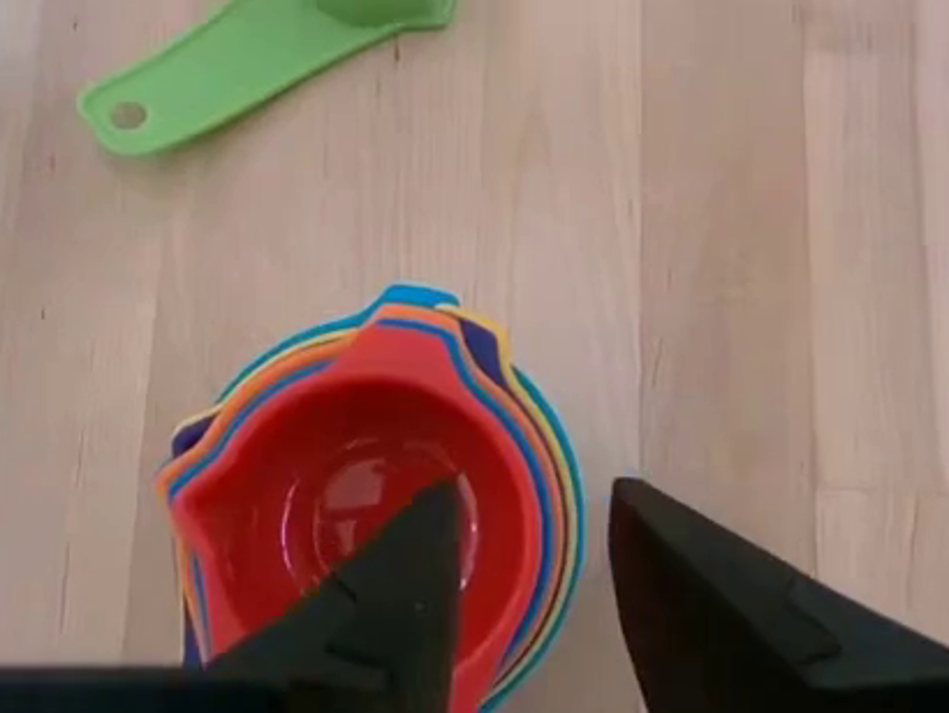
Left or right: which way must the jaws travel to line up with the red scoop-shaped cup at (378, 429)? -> Left.
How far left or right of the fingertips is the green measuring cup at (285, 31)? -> Left: 6.4 cm.
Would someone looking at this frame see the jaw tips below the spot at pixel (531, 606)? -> No.
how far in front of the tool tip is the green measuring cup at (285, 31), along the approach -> 15.5 cm.
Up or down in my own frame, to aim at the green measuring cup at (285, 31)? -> Up.
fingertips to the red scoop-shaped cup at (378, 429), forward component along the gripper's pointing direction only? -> 3.9 cm.
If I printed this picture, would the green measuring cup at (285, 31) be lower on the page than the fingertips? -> No.
